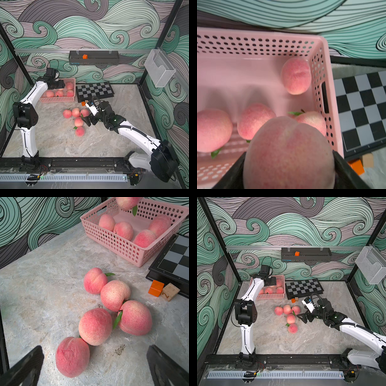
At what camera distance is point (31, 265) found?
481mm

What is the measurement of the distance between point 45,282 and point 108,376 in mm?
355

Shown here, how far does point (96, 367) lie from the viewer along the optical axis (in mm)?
249

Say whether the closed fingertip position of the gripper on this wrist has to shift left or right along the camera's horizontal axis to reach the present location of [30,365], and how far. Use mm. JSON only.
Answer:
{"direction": "left", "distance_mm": 48}

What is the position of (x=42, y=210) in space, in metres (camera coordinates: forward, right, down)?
(0.524, -0.261, -0.377)

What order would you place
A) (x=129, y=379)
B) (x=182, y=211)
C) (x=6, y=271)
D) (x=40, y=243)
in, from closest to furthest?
(x=129, y=379), (x=182, y=211), (x=6, y=271), (x=40, y=243)

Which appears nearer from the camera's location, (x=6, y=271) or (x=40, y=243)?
(x=6, y=271)

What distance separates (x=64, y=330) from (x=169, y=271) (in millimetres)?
337

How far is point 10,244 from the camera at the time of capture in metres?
0.524

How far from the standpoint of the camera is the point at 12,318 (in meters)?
0.355

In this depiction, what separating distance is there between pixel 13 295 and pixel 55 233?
1.317ft

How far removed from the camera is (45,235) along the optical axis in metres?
0.591

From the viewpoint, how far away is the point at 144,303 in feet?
1.005

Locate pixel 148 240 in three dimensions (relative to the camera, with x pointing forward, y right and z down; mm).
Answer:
(330, 167, -149)

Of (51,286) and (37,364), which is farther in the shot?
(51,286)

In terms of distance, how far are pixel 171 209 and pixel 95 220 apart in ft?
1.002

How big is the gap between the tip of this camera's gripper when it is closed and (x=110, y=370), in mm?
190

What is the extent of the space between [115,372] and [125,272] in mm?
275

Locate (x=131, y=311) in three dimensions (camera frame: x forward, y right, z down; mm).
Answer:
(226, 79, 40)

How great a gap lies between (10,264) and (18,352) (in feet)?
1.349

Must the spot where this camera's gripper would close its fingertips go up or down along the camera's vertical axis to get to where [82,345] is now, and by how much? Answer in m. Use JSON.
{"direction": "down", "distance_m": 0.056}

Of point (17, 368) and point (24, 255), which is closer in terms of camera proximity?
point (17, 368)

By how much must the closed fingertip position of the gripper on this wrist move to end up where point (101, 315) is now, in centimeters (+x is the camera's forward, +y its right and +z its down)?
(13.8, 1.6, 0.0)

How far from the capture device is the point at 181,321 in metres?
0.266

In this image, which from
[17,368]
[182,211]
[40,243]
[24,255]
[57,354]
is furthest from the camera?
[40,243]

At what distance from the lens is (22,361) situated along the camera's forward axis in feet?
0.244

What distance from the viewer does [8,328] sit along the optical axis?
0.337m
